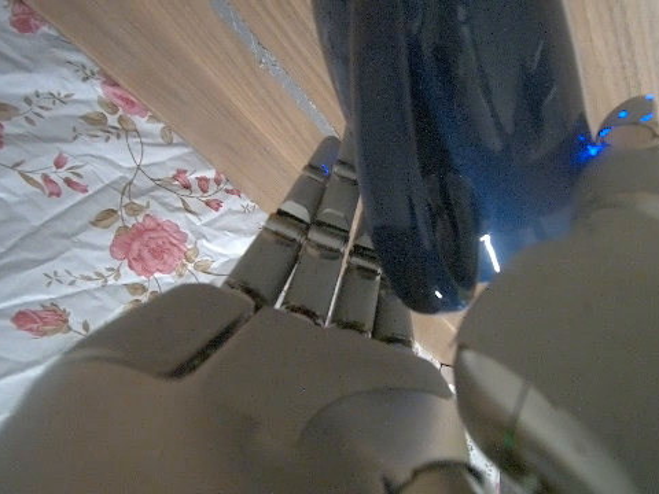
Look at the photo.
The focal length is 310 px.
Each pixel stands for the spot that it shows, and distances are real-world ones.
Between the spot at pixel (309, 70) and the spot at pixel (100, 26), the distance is 26 centimetres.
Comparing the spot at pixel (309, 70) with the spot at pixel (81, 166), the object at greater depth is the spot at pixel (81, 166).
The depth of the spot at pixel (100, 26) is 39 centimetres.
